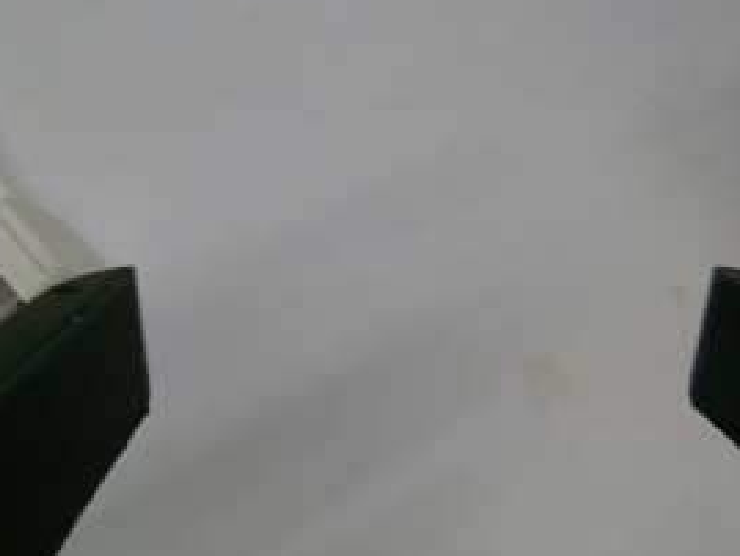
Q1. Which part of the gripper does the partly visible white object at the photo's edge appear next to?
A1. The white object appears next to the left gripper jaw.

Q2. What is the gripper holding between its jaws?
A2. Nothing, it's empty

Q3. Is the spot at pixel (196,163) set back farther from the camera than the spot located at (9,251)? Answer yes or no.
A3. Yes

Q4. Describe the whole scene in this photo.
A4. Two dark gripper jaws reach in from the left and right edges over a plain, pale grey-white surface. The surface has soft shadows and a few faint marks. A white object with straight edges is partly visible at the left edge.

